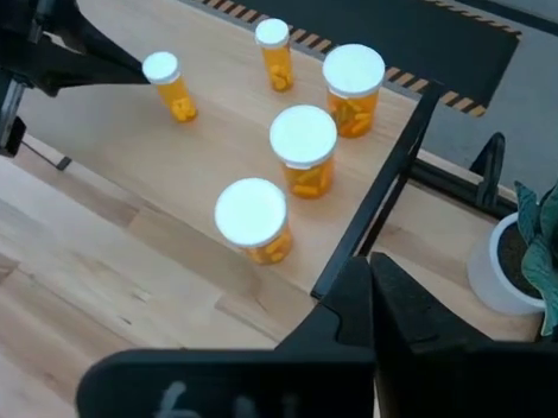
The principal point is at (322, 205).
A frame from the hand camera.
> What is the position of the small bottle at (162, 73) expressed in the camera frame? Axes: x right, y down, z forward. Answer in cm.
(-12.3, -9.9, 28.9)
